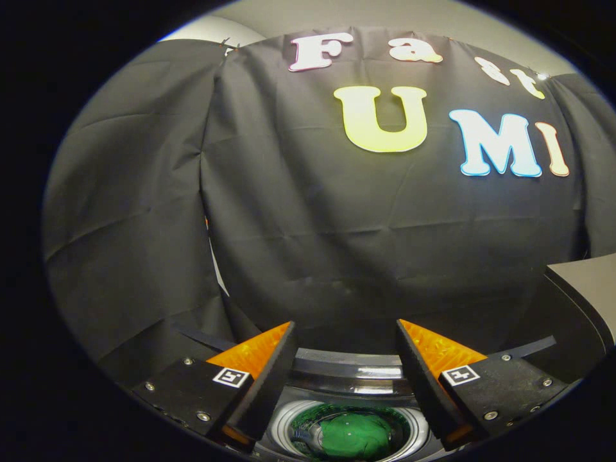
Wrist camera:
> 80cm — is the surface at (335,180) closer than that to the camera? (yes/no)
Yes.
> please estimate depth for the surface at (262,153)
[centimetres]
About 61.6cm.
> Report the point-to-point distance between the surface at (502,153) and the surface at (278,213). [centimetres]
About 83.1cm.
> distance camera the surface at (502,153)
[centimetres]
About 45.5cm.
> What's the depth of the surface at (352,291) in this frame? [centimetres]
About 68.0cm.
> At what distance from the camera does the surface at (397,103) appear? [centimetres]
About 55.8cm.
